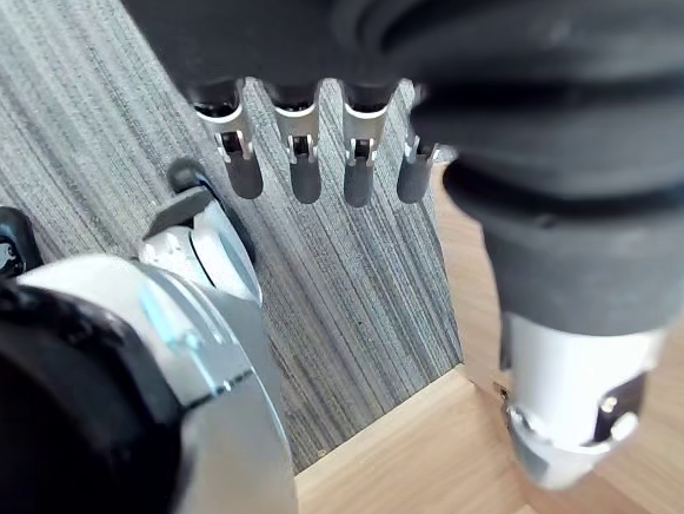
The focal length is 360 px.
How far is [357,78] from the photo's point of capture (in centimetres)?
6.1

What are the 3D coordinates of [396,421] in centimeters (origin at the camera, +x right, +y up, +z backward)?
(10.8, -32.5, -69.9)

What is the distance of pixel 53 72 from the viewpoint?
497 millimetres

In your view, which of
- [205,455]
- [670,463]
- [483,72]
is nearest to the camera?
[483,72]

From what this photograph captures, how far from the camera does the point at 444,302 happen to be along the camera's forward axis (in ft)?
2.41

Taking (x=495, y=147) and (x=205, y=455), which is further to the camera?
(x=205, y=455)

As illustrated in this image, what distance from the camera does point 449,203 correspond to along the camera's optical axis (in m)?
0.58

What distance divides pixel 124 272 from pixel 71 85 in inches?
20.55

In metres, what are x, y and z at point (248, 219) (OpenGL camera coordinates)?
(-0.155, 0.062, -0.601)

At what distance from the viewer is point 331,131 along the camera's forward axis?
62.0 cm

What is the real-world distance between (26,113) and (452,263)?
26.53 inches

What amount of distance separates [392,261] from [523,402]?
2.060 ft

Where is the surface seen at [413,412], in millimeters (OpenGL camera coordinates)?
(143, -307, -701)

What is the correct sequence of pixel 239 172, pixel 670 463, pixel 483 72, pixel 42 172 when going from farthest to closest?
pixel 42 172 → pixel 670 463 → pixel 239 172 → pixel 483 72

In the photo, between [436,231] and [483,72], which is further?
[436,231]

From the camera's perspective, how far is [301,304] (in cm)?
65.0

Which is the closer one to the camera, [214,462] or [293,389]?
[214,462]

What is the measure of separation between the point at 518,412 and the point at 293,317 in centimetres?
60.1

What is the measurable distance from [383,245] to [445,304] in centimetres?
19.2

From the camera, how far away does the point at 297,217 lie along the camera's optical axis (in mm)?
624

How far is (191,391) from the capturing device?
0.13 meters

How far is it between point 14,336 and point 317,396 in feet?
2.09

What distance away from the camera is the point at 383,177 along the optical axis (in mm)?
658
